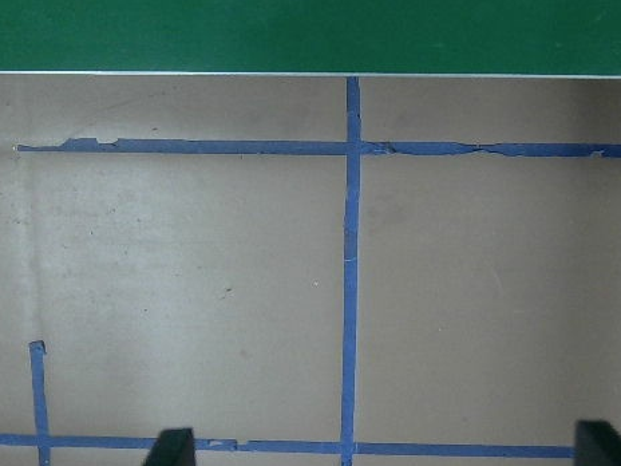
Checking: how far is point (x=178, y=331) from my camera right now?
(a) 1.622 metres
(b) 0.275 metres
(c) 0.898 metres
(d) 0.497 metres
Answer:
d
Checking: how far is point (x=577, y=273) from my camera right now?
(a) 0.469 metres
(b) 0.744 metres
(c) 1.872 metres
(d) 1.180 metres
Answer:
a
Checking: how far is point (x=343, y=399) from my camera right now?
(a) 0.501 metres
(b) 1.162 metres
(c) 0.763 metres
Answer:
a
